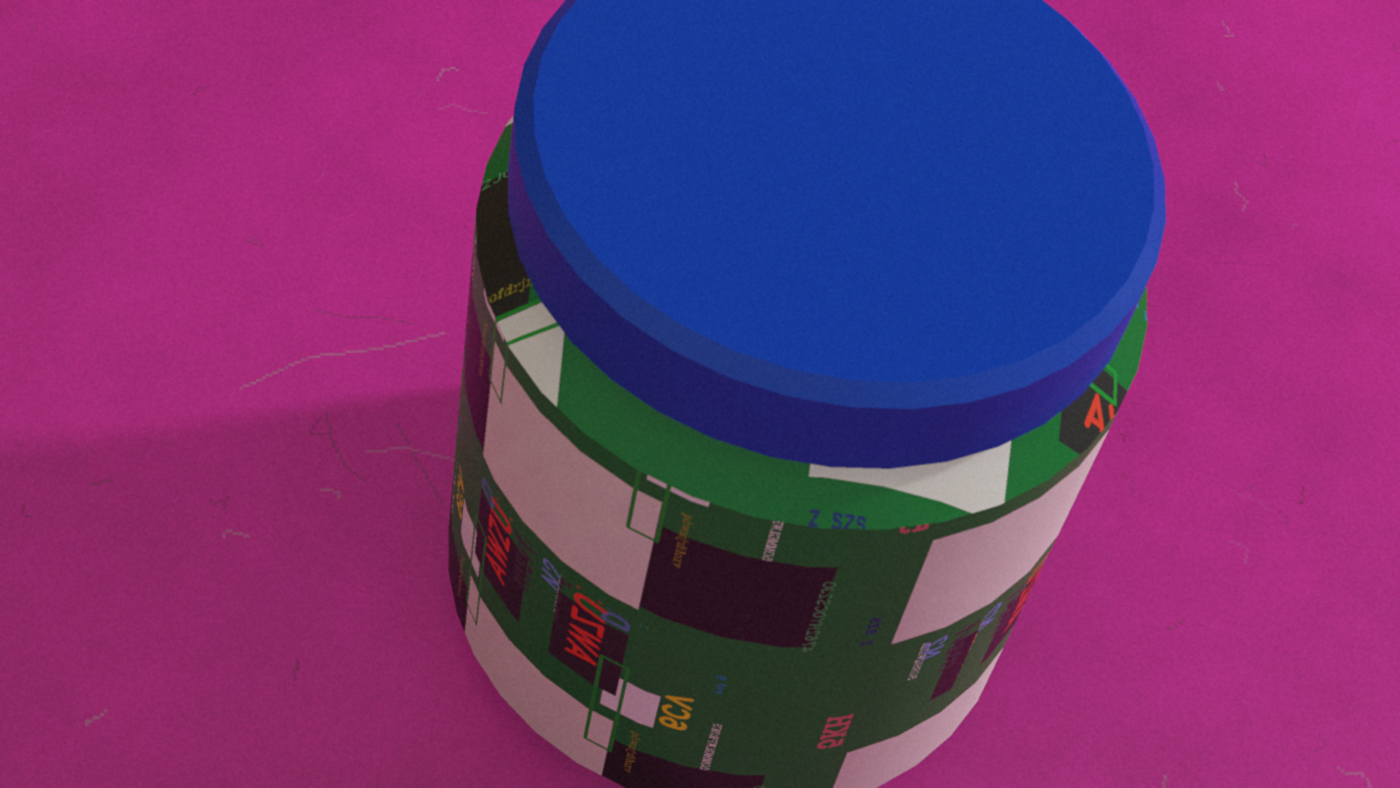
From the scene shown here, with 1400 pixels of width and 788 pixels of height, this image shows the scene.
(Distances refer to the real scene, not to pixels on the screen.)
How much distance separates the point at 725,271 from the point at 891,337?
0.063 feet

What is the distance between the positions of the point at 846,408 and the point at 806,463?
13 millimetres

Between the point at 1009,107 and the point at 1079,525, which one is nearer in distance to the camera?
the point at 1009,107

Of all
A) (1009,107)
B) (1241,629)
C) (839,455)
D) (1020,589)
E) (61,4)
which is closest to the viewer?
(839,455)

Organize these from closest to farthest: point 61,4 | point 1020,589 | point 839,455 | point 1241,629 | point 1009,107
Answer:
point 839,455
point 1009,107
point 1020,589
point 1241,629
point 61,4

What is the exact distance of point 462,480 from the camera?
291 mm

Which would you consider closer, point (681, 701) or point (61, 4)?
point (681, 701)

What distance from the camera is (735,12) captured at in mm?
261

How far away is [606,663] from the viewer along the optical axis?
27.7 cm

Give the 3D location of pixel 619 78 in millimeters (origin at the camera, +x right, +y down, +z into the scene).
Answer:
(-9, -36, 252)

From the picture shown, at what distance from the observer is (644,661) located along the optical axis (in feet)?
0.893

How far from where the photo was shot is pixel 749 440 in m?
0.238

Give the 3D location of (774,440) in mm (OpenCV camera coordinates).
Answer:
(8, 5, 236)

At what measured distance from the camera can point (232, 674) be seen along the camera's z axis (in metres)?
0.307

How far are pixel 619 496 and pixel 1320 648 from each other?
136mm

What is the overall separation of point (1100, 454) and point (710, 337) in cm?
13.6

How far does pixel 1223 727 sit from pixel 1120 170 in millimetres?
106

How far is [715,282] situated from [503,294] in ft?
0.101

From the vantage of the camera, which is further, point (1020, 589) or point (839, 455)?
point (1020, 589)

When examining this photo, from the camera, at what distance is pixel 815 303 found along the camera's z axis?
23.6 centimetres

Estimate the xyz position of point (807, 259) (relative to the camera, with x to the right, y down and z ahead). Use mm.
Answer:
(12, -15, 239)

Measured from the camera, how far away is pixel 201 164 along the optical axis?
361 millimetres

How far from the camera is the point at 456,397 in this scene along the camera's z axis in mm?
340
